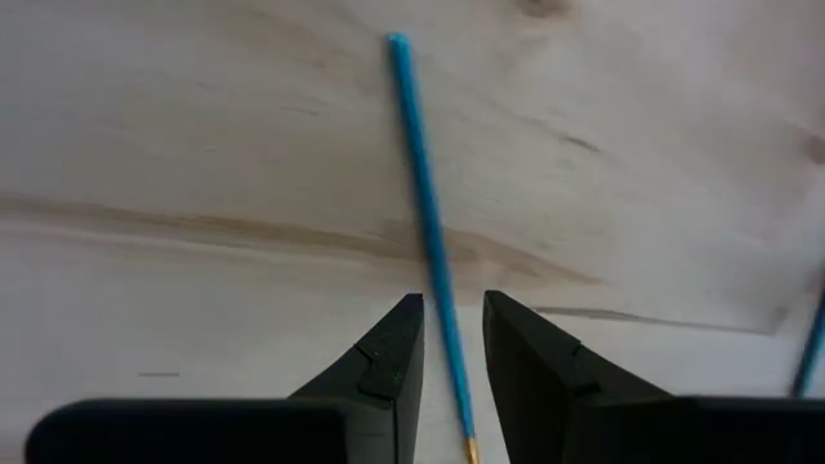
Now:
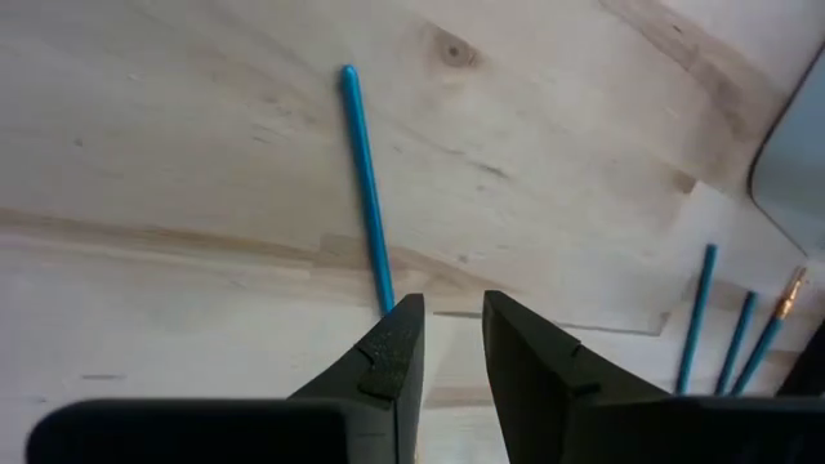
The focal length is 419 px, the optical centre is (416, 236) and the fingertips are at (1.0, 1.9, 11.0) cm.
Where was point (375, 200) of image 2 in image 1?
[428, 181]
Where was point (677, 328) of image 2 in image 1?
[796, 325]
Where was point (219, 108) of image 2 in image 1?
[265, 81]
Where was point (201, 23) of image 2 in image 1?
out of view
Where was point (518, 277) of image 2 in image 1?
[602, 266]
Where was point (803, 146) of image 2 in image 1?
out of view
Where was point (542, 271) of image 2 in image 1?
[631, 259]
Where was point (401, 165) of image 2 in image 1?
[469, 138]
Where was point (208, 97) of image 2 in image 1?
[252, 68]
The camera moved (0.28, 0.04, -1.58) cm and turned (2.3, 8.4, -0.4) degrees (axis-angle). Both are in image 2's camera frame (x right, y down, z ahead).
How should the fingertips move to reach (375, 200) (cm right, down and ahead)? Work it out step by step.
In image 1: (428, 181)
Lens distortion: small
Corrected for the turn = (428, 181) rotated by (-2.3, -8.4, 0.4) degrees = (367, 198)
Shift in x = 367 - 375 = -8 px, too small to triangulate
Depth ~ 12.6 cm
Right of the camera = (x - centre x) * depth / focal length = (375 - 416) * 12.6 / 419 = -1.2 cm
Down from the camera = (y - centre y) * depth / focal length = (200 - 236) * 12.6 / 419 = -1.1 cm
Offset = (right, down, depth) - fingertips = (-1.2, -1.1, 12.6) - (1.0, 1.9, 11.0) = (-2.2, -3.0, 1.6) cm
Between the fingers? no
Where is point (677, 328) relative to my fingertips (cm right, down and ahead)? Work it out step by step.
In image 1: (796, 325)
Lens distortion: small
Corrected for the turn = (796, 325) rotated by (-2.3, -8.4, 0.4) degrees = (699, 334)
Shift in x = 699 - 677 = 22 px
Pixels from centre = 699 - 416 = 283 px
Depth = (focal length * move right - pixels from centre * move ahead) / shift = (419 * 0.28 - 283 * (-1.58)) / 22 = (117.32 - (-447.14)) / 22 = 564.46 / 22 = 25.7 cm
Right of the camera ~ 16.2 cm
Down from the camera ~ 5.7 cm
Offset = (right, down, depth) - fingertips = (16.2, 5.7, 25.7) - (1.0, 1.9, 11.0) = (15.2, 3.8, 14.7) cm
Between the fingers? no
